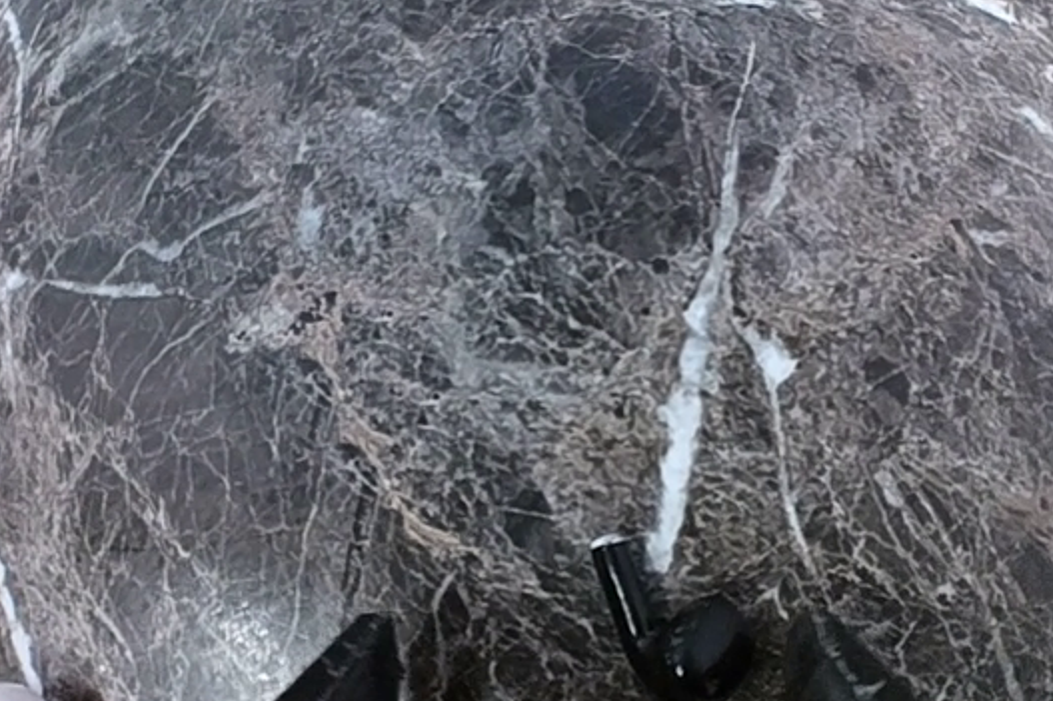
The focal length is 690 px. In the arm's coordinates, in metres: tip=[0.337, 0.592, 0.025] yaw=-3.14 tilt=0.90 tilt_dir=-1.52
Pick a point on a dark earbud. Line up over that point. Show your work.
Dark earbud: pixel (692, 658)
Where the gripper would land: (595, 650)
Offset right in the image ≈ 0.015 m
Offset up in the image ≈ -0.002 m
Image right, in the arm's axes = (cos(yaw), sin(yaw)) = (cos(-3.14), sin(-3.14)) = (-1.000, -0.002)
Image up, in the arm's axes = (-sin(yaw), cos(yaw)) = (0.002, -1.000)
Move = offset right × image right + offset up × image up = 0.015 × (-1.000, -0.002) + (-0.002) × (0.002, -1.000) = (-0.015, 0.002) m
Goal = tip + move = (0.337, 0.592) + (-0.015, 0.002) = (0.322, 0.594) m
Length of the move = √((-0.015)² + 0.002²) = 0.015 m
Lined up before moving (within 0.02 m)? 0.015 < 0.02, so yes
